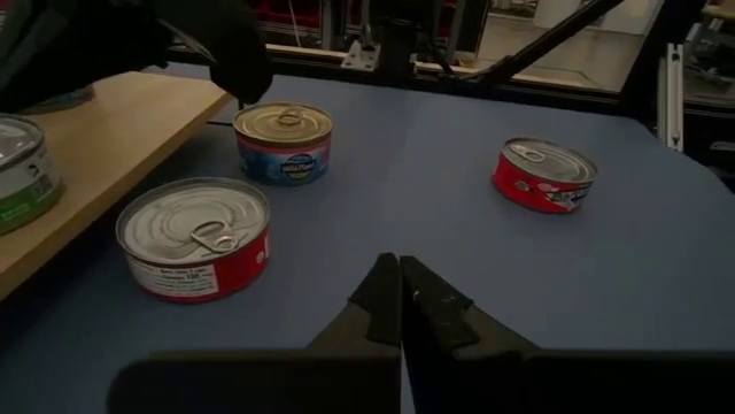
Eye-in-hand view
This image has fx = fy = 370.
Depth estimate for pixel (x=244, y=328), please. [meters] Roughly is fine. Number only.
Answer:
0.20
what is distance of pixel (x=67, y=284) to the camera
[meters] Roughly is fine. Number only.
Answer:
0.21
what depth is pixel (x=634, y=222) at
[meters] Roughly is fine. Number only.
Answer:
0.32
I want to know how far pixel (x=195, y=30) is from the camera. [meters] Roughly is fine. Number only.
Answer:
0.16
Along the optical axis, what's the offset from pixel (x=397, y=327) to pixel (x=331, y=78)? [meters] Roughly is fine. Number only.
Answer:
0.50
